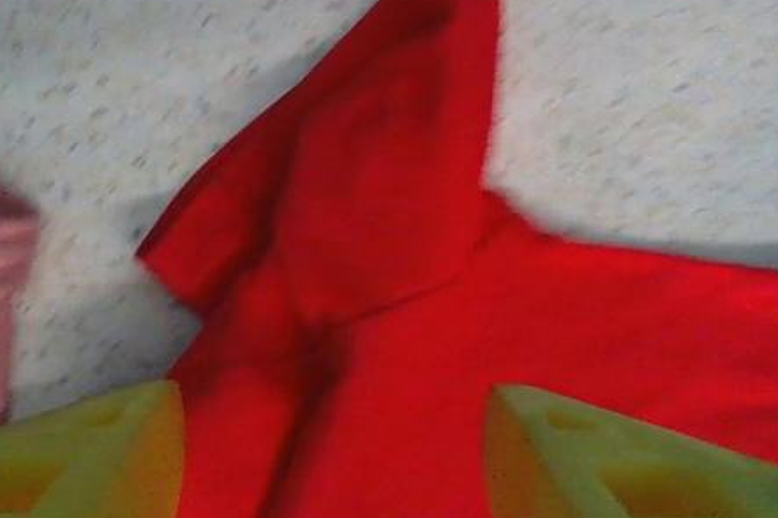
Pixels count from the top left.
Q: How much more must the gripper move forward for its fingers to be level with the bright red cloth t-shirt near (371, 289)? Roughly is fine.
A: 0.09 metres
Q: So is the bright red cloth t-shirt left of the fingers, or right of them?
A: right
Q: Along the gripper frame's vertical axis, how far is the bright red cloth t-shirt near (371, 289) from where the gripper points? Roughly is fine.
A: 0.05 metres down
